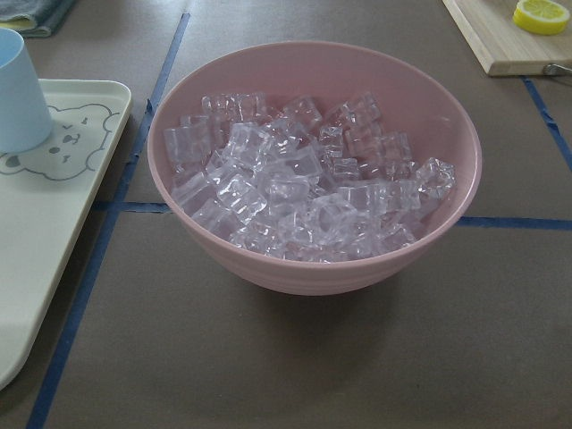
**Find the real distance, not the image one, between the point at (195, 189) and the point at (36, 305). (Unit: inches) Tell me briefly.**
The distance from the point at (195, 189) to the point at (36, 305) is 5.7 inches.

**depth from camera for the point at (330, 90)
(Unit: inches) Tell me briefly.**
Looking through the camera, the point at (330, 90) is about 13.1 inches away.

**How far away from the viewer does the point at (539, 308) sit in inches? Tell me briefly.**
The distance from the camera to the point at (539, 308) is 11.4 inches.

**What distance is the point at (34, 63) from the camera at in inches? Tell me briefly.**
The range from the camera to the point at (34, 63) is 18.1 inches.

